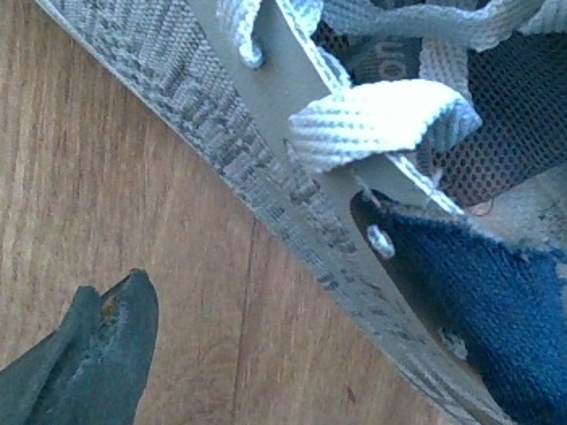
### The surface at (136, 196) — depth? Answer in millimeters. No need to be exact. Don't use digits.
One hundred seventy-nine millimetres.

### what depth is the surface at (67, 57) at
Answer in millimeters. No need to be exact. Don't use digits.
One hundred sixty-one millimetres.

### The surface at (406, 327) — depth? Answer in millimeters. No need to be exact. Don't use digits.
One hundred one millimetres.

### Is it the surface at (235, 7) or the surface at (556, 183) that's farther from the camera?
The surface at (556, 183).

### distance camera the surface at (41, 387)
Answer in millimeters. No need to be exact. Don't use digits.
Seventy-six millimetres.

